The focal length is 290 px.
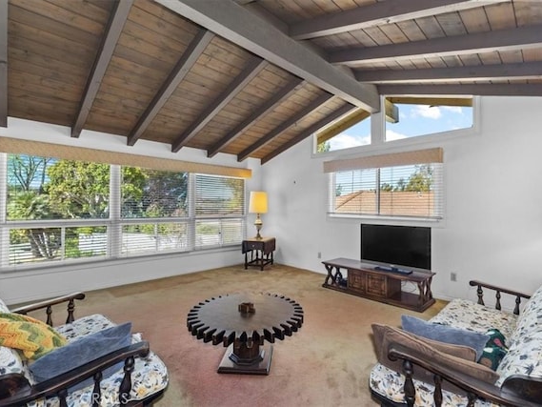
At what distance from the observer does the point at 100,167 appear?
4.72 m

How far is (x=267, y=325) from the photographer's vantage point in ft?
7.16

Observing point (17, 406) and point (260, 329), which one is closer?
point (17, 406)

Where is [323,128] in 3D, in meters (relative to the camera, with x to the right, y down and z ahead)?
(1.02, -1.46, 5.54)

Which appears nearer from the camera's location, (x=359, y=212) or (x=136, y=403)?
(x=136, y=403)

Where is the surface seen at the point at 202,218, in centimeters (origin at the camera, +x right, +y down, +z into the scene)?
(-140, 31, 592)

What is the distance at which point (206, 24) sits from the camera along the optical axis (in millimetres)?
2513

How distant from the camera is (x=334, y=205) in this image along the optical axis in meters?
5.40

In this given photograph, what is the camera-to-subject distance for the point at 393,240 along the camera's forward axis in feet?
13.5

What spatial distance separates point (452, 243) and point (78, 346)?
4246 mm

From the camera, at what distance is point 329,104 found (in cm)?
489

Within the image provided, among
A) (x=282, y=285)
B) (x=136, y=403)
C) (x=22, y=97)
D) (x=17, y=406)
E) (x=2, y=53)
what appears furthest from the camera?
(x=282, y=285)

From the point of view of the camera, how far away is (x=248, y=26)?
106 inches

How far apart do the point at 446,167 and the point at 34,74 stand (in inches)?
206

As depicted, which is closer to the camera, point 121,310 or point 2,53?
point 2,53

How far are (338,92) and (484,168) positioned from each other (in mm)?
2121

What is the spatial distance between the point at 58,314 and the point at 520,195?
5763 millimetres

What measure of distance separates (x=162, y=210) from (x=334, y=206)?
3.23 metres

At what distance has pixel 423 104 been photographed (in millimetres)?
4224

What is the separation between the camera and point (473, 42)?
252cm

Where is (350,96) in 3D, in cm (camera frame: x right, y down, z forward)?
(109, -147, 391)

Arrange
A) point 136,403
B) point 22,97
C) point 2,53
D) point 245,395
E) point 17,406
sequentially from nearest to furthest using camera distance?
point 17,406, point 136,403, point 245,395, point 2,53, point 22,97

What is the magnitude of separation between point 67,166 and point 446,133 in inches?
219
